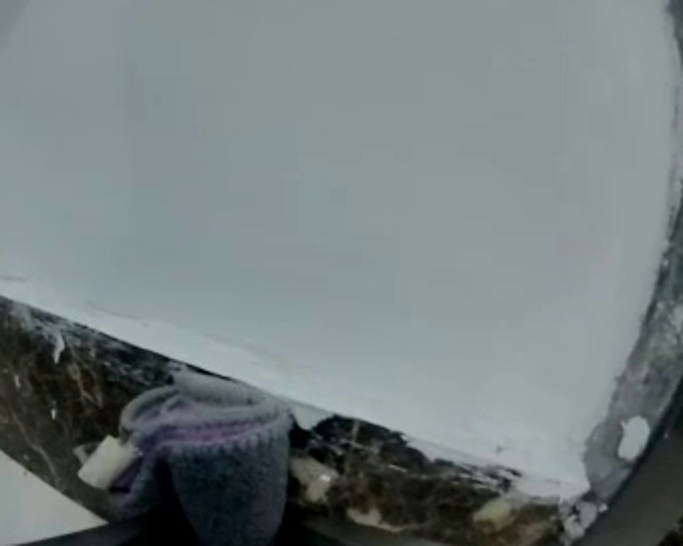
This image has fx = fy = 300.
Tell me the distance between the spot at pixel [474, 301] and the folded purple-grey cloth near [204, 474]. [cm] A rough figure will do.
About 10 cm apart.
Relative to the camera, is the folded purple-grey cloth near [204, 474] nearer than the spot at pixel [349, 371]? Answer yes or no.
Yes
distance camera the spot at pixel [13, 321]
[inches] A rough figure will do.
Close to 3 in.
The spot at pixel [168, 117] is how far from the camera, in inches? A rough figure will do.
Depth: 4 in.
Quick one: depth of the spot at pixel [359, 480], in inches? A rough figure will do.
Its depth is about 3 in.
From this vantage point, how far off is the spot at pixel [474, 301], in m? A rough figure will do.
It's 0.11 m away.
